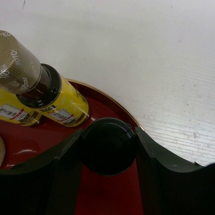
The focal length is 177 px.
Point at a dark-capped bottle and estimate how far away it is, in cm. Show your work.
Pixel: (108, 145)
Edges: (108, 118), (108, 175)
Apparent span = 175 - 118 = 57 px
True span ~ 4.0 cm
Depth = focal length * true span / apparent span = 177 * 4.0 / 57 = 12.4 cm
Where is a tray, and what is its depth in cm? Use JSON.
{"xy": [113, 101], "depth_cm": 21.4}
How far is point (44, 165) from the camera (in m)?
0.075
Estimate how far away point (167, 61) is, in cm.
24.8
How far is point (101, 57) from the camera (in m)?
0.256
